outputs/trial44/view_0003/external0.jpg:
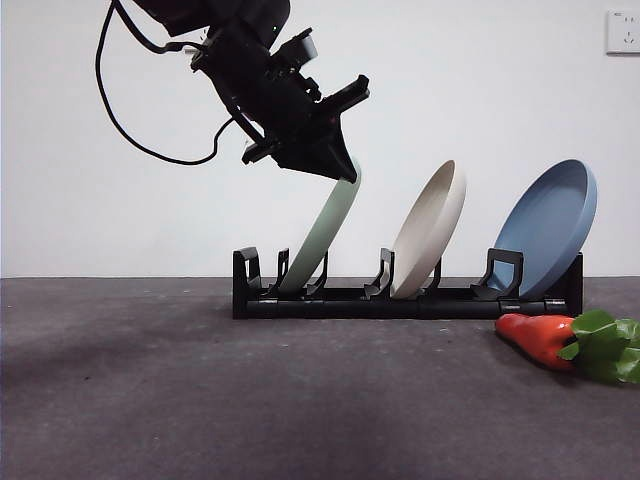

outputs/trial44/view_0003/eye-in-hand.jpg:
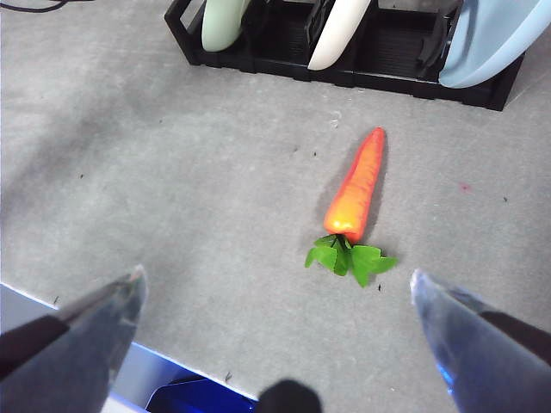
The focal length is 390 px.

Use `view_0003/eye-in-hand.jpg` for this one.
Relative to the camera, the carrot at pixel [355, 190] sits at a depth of 37 cm.
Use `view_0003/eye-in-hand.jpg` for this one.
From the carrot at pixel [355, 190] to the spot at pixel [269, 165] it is 11 cm.
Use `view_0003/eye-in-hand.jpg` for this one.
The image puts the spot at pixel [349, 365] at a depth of 34 cm.
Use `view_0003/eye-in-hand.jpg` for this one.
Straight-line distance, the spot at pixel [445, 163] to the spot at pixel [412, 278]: 13 cm.
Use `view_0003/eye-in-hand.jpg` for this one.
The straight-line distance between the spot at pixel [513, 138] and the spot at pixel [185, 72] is 41 cm.
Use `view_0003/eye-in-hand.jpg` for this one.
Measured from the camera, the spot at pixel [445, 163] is 40 cm away.
